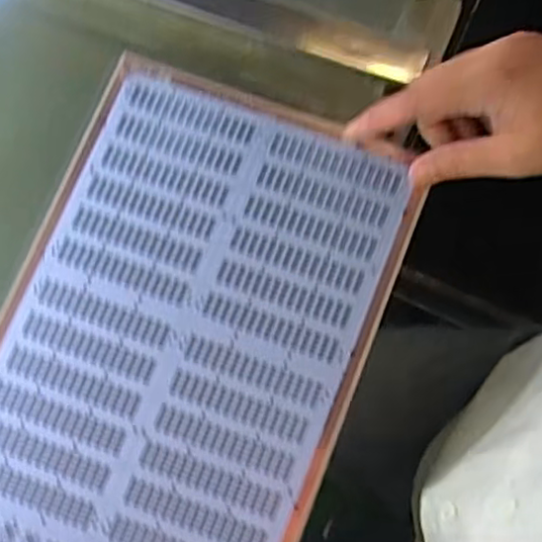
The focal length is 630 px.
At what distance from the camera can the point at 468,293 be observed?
0.97 m

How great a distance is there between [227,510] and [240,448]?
3.8 cm

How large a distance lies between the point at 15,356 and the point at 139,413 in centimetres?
8.6

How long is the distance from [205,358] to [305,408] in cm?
6.8

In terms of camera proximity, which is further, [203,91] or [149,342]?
[203,91]

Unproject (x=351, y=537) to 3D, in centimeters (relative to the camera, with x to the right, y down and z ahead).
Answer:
(6.6, 21.9, 50.1)

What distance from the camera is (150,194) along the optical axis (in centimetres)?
42.3

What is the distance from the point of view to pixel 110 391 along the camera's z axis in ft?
1.21

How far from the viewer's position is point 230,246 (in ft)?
1.36

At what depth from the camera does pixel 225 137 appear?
44.5 centimetres

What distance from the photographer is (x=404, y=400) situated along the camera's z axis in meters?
0.51

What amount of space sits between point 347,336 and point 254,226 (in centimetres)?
9.2

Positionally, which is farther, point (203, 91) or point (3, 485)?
point (203, 91)

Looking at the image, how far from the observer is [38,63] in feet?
1.52

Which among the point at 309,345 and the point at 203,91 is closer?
the point at 309,345

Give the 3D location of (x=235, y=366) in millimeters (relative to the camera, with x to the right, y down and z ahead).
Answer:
(-23, 60, 387)

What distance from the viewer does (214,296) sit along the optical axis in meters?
0.40

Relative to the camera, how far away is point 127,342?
1.258ft

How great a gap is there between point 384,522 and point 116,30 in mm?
423

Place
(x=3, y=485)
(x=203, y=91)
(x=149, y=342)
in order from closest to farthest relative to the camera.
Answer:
(x=3, y=485)
(x=149, y=342)
(x=203, y=91)

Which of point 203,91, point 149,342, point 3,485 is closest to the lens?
point 3,485

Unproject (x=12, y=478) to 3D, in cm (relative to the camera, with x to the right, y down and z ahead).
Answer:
(-15.3, 12.2, 34.0)

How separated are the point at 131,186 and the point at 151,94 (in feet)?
0.22
